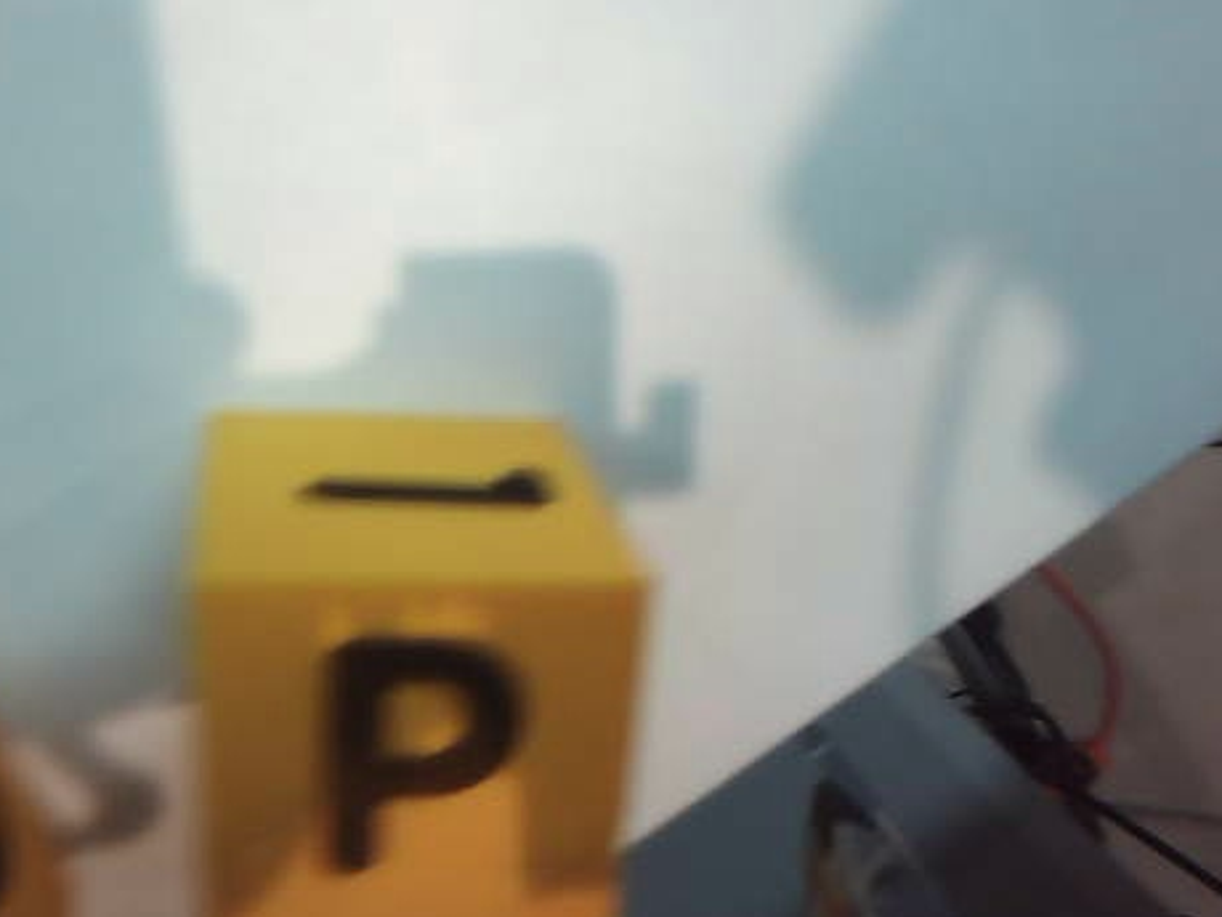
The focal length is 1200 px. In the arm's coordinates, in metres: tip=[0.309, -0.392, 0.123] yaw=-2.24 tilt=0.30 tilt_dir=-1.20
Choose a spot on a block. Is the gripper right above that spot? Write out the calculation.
Block: pixel (415, 588)
Going straight down, the gripper lands at: (363, 613)
Offset right in the picture ≈ 0.006 m
Offset up in the picture ≈ 0.002 m
Picture right, in the arm's axes = (cos(yaw), sin(yaw)) = (cos(-2.24), sin(-2.24)) = (-0.620, -0.784)
Picture up, in the arm's axes = (-sin(yaw), cos(yaw)) = (0.784, -0.620)
Move = offset right * picture right + offset up * picture up = 0.006 * (-0.620, -0.784) + 0.002 * (0.784, -0.620) = (-0.002, -0.006) m
Goal = tip + move = (0.309, -0.392) + (-0.002, -0.006) = (0.307, -0.398) m
Length of the move = sqrt((-0.002)^2 + (-0.006)^2) = 0.006 m
Lined up (within 0.02 m)? 0.006 < 0.02, so yes
